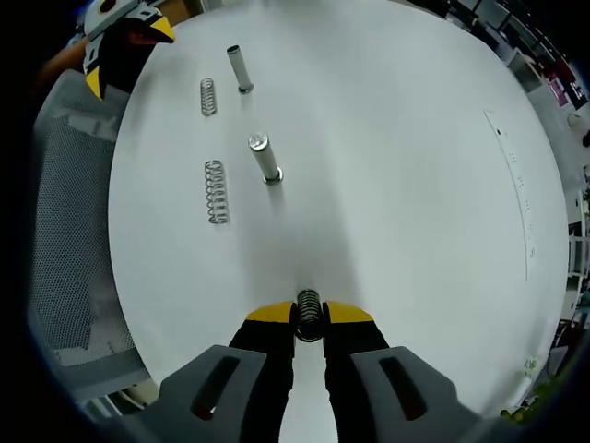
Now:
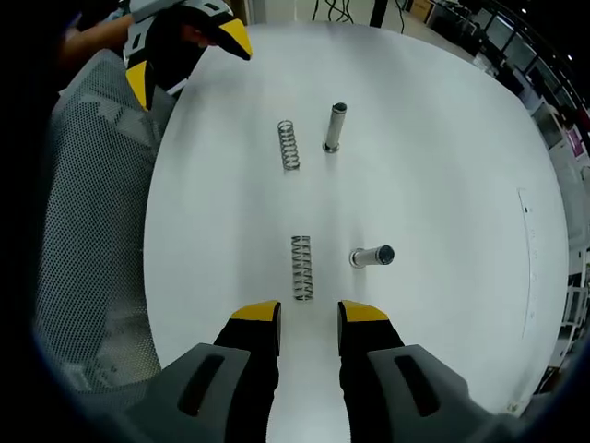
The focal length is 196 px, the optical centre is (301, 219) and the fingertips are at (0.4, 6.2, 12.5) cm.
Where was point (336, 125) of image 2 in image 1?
[235, 65]
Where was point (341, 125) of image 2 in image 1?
[243, 65]
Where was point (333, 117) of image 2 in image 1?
[230, 59]
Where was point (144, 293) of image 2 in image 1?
[112, 274]
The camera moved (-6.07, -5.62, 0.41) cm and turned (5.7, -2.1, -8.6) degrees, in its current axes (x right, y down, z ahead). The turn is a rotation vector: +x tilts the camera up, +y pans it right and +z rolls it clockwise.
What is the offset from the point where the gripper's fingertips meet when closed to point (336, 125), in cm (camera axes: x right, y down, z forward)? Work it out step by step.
In image 1: (235, 65)
Lens distortion: too large to triangulate
Depth ≈ 14.4 cm
Right of the camera ≈ 2.8 cm
Down from the camera ≈ -7.7 cm
Offset = (right, down, depth) - fingertips = (2.8, -7.7, 14.4) - (0.4, 6.2, 12.5) = (2.4, -13.9, 1.9) cm
Between the fingers? no
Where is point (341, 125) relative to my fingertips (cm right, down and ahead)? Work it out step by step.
In image 1: (243, 65)
Lens distortion: too large to triangulate
Depth ≈ 14.7 cm
Right of the camera ≈ 3.3 cm
Down from the camera ≈ -7.8 cm
Offset = (right, down, depth) - fingertips = (3.3, -7.8, 14.7) - (0.4, 6.2, 12.5) = (2.9, -14.0, 2.2) cm
Between the fingers? no
